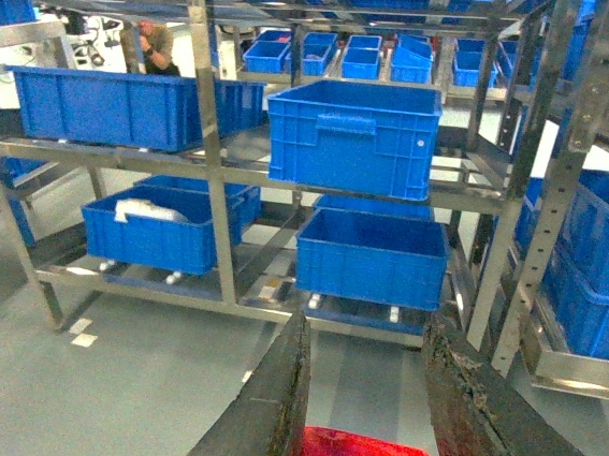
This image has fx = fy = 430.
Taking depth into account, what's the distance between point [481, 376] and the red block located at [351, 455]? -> 31 mm
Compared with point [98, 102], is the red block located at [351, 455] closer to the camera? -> Yes
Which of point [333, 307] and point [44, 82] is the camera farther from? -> Point [333, 307]
